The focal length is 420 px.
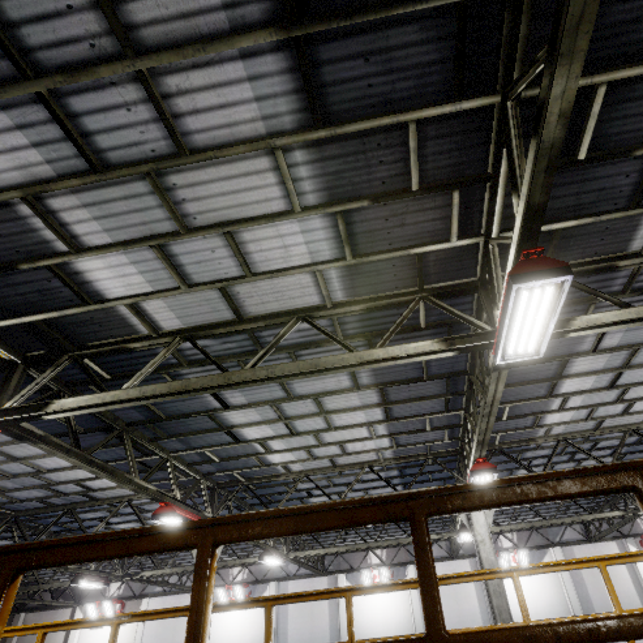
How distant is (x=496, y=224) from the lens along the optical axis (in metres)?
5.13

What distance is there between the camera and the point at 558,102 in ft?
9.56

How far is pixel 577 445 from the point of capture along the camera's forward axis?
11.4 meters

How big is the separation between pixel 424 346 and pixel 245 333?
9.92 ft

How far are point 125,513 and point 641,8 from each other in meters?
18.1

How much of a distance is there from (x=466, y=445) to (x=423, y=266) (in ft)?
24.6

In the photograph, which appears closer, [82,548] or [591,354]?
[82,548]

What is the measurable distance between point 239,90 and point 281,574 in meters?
27.3

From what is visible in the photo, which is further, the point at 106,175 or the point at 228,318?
the point at 228,318

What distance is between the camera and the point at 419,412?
10.0 metres

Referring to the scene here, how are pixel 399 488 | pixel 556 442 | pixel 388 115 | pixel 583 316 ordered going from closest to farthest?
pixel 388 115, pixel 583 316, pixel 556 442, pixel 399 488

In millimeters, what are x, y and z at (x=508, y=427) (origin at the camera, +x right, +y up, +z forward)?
(5122, -2871, 11063)

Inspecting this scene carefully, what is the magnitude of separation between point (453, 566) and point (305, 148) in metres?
25.6

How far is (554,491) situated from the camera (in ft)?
5.87

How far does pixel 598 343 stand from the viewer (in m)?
7.70

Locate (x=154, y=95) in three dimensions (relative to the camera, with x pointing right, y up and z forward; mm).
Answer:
(-1519, 2087, 3944)

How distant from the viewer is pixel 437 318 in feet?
22.9

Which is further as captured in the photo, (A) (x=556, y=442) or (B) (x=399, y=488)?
(B) (x=399, y=488)

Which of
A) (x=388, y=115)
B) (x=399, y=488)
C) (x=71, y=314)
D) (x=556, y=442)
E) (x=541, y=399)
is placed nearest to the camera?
(x=388, y=115)

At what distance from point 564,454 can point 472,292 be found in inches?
396

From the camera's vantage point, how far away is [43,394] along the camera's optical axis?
27.3 ft

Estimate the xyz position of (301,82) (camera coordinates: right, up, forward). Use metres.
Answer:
(-0.17, 2.26, 3.92)

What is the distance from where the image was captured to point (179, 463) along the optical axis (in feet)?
37.4
